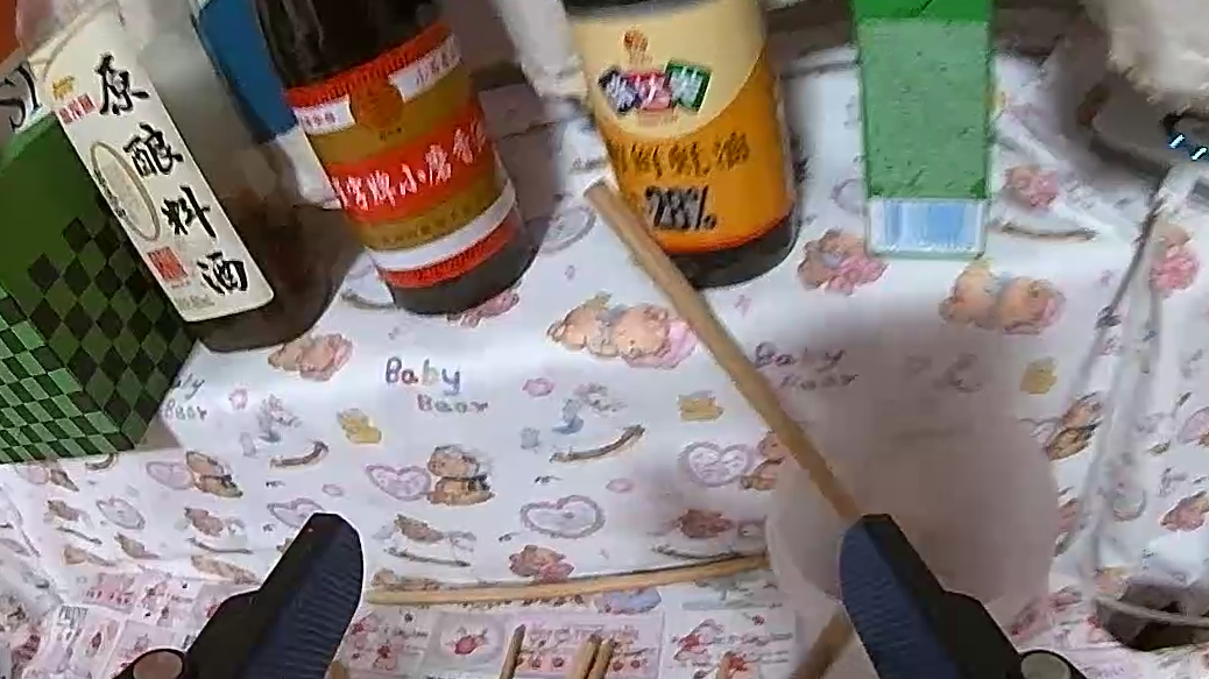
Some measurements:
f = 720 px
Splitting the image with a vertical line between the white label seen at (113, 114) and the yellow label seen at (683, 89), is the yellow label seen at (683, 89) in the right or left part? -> Right.
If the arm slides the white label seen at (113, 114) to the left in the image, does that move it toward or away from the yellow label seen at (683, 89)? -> Away from.
